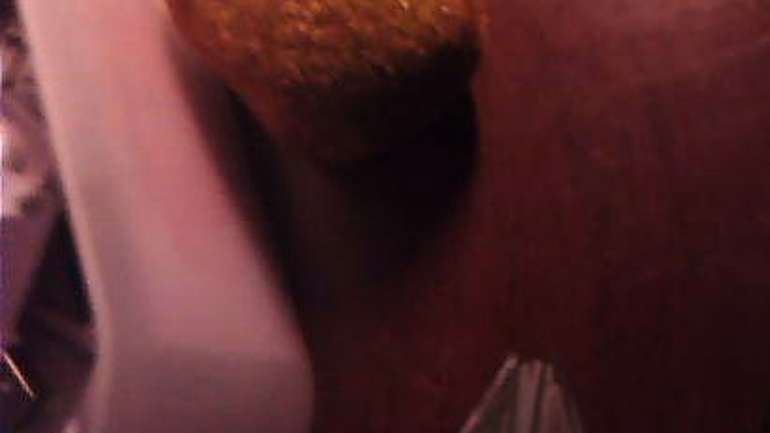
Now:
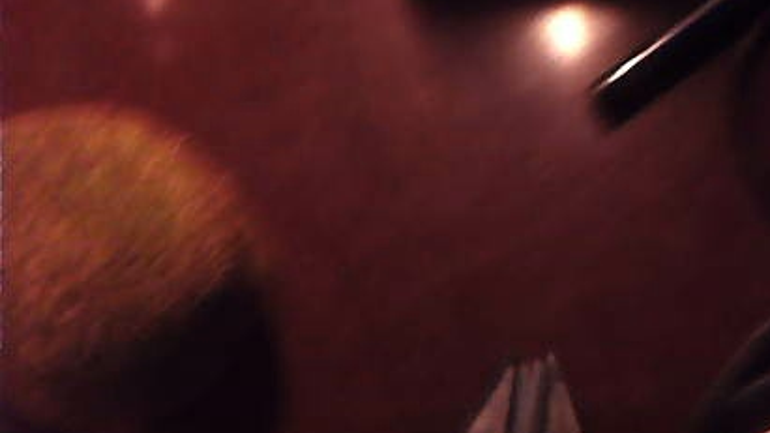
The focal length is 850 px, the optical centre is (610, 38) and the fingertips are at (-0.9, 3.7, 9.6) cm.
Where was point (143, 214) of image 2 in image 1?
out of view
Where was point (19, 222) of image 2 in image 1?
out of view
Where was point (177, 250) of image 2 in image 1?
out of view
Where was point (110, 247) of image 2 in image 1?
out of view
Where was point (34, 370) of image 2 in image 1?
[284, 78]
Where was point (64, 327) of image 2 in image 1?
[317, 44]
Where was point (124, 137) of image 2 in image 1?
out of view
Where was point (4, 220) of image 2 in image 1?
out of view
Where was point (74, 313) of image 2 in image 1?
[326, 34]
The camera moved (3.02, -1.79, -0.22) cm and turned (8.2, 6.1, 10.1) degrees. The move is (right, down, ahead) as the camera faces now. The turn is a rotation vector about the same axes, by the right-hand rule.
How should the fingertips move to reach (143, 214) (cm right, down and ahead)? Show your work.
Match in image 1: out of view, so can't triangulate
Depth ≈ 16.9 cm
Right of the camera = (x - centre x) × depth / focal length = (143 - 610) × 16.9 / 850 = -9.3 cm
Down from the camera = (y - centre y) × depth / focal length = (214 - 38) × 16.9 / 850 = 3.5 cm
From the fingertips = (right, down, depth) - fingertips = (-9.3, 3.5, 16.9) - (-0.9, 3.7, 9.6) = (-8.4, -0.2, 7.3) cm
Would closing now pinch that exact spot? no
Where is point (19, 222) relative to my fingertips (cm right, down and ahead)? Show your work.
Match in image 1: out of view, so can't triangulate
Depth ≈ 16.4 cm
Right of the camera = (x - centre x) × depth / focal length = (19 - 610) × 16.4 / 850 = -11.4 cm
Down from the camera = (y - centre y) × depth / focal length = (222 - 38) × 16.4 / 850 = 3.6 cm
From the fingertips = (right, down, depth) - fingertips = (-11.4, 3.6, 16.4) - (-0.9, 3.7, 9.6) = (-10.5, -0.1, 6.8) cm
Would closing now pinch that exact spot? no
